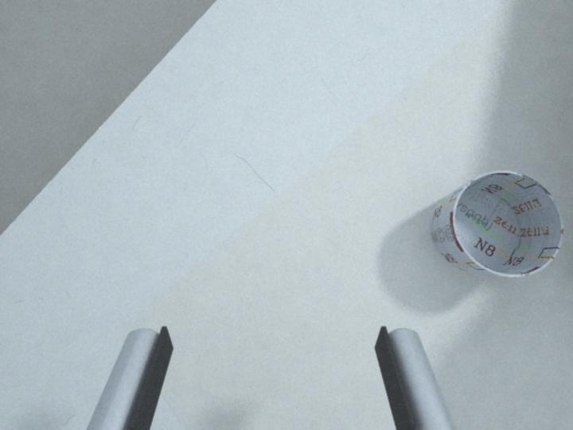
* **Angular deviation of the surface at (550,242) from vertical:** 2°
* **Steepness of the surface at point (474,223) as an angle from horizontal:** 0°
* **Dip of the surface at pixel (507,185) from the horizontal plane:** 87°
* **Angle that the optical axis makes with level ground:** 80°
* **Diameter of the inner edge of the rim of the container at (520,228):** 2 in
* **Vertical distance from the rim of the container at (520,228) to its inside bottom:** 1 in
